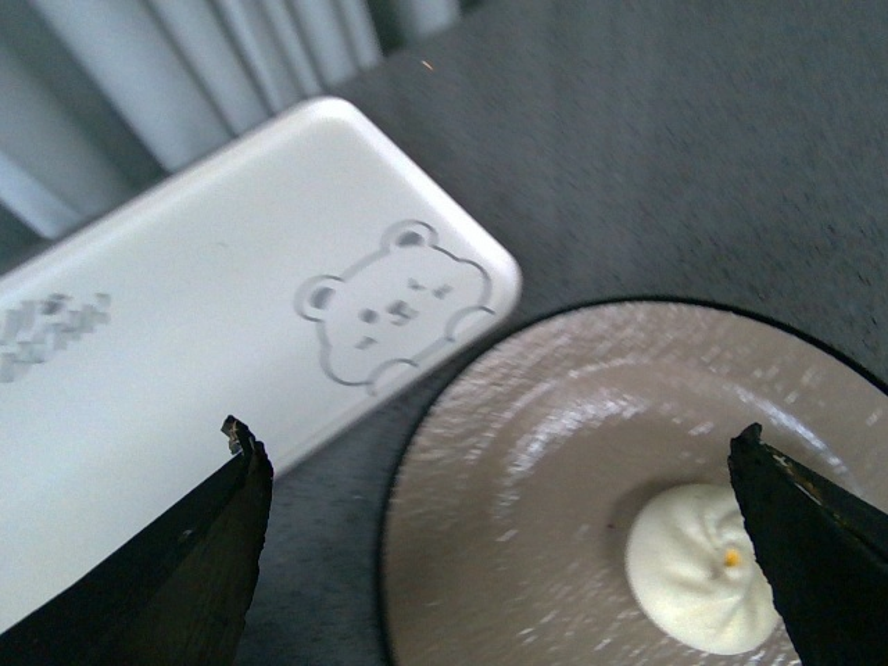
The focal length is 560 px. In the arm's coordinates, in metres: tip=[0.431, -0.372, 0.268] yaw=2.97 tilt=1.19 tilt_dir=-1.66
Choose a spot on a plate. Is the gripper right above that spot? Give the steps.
Plate: at (615, 403)
Going straight down, the gripper lands at: (529, 616)
Error right in the picture ≈ 0.047 m
Error up in the picture ≈ 0.086 m
Picture right, in the arm's axes = (cos(yaw), sin(yaw)) = (cos(2.97), sin(2.97)) = (-0.985, 0.171)
Picture up, in the arm's axes = (-sin(yaw), cos(yaw)) = (-0.171, -0.985)
Move = error right × picture right + error up × picture up = 0.047 × (-0.985, 0.171) + 0.086 × (-0.171, -0.985) = (-0.061, -0.077) m
Target = tip + move = (0.431, -0.372) + (-0.061, -0.077) = (0.370, -0.449) m
Length of the move = √((-0.061)² + (-0.077)²) = 0.098 m
Lined up (within 0.02 m)? 0.098 ≥ 0.02, so no
